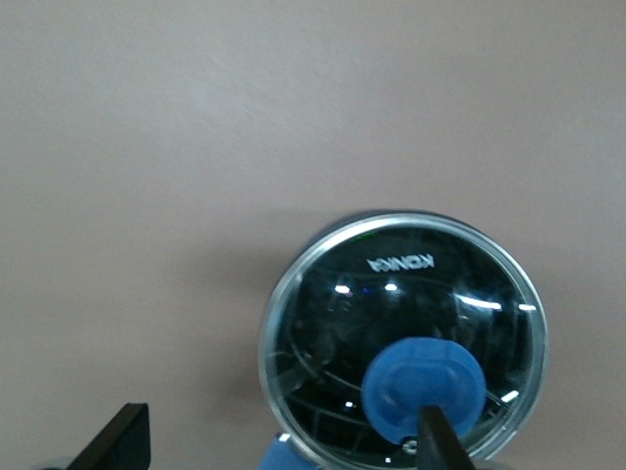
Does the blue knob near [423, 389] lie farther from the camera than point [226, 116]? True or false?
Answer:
false
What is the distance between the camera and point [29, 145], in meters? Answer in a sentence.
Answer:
The range from the camera to point [29, 145] is 0.335 m.
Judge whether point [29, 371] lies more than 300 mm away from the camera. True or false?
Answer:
true
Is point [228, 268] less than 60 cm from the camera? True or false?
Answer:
true
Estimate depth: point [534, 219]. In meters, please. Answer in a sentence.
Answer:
The distance between the lens and point [534, 219] is 0.345 m.
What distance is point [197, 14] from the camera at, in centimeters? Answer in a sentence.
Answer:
In this image, the depth of point [197, 14] is roughly 32.3 cm.
